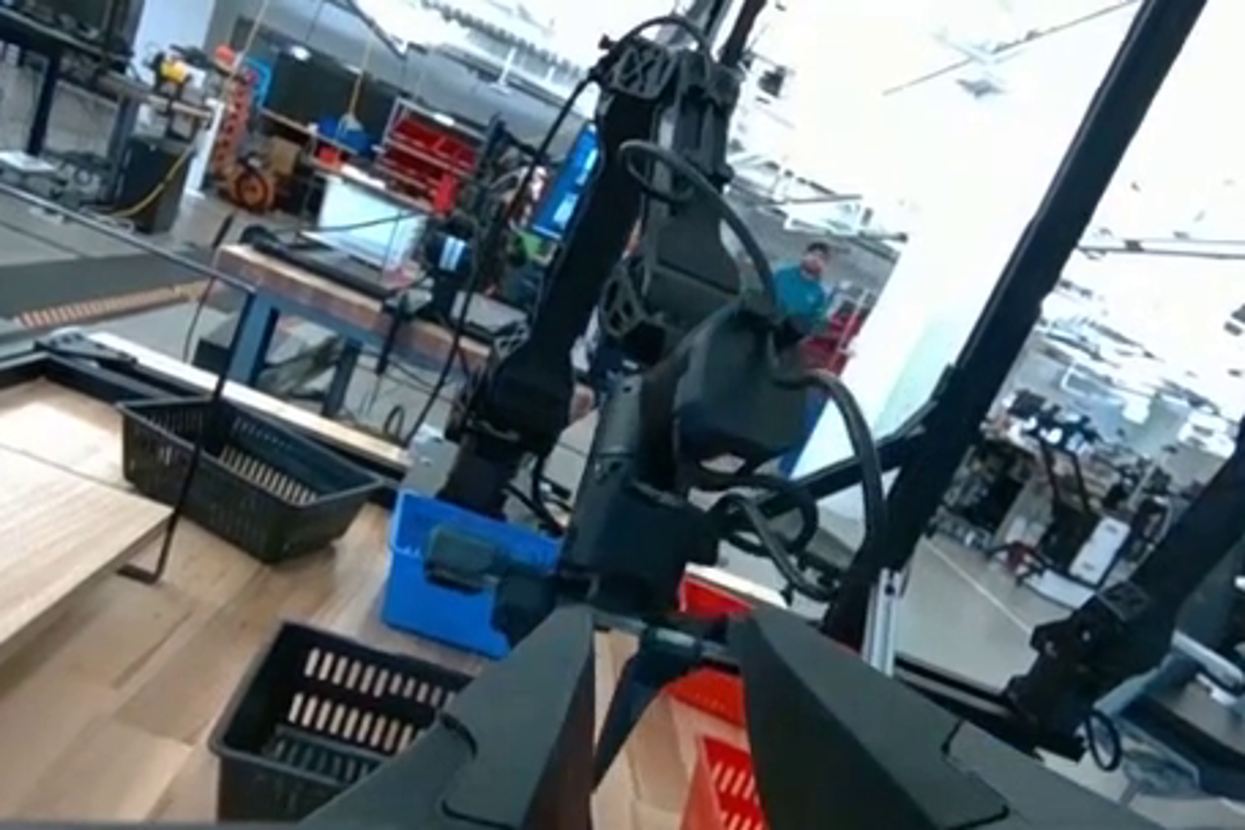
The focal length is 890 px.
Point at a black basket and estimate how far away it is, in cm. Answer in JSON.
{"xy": [255, 509], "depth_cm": 58.5}
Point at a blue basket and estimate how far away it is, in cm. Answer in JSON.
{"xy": [438, 612], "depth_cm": 58.4}
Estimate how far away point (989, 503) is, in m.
3.93
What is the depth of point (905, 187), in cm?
387.7
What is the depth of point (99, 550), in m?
0.43
